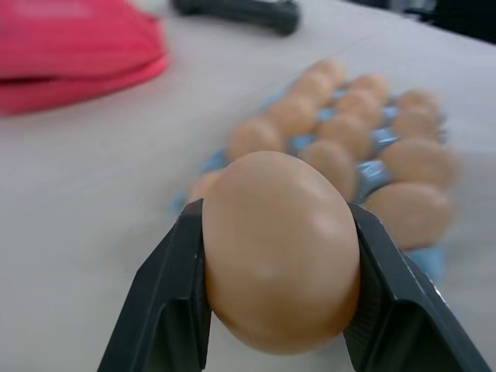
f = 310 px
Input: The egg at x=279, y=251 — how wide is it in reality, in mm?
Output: Looks like 34 millimetres.
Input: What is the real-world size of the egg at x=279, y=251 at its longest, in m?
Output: It's about 0.048 metres long.
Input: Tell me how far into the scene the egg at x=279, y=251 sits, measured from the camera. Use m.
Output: Looks like 0.063 metres.
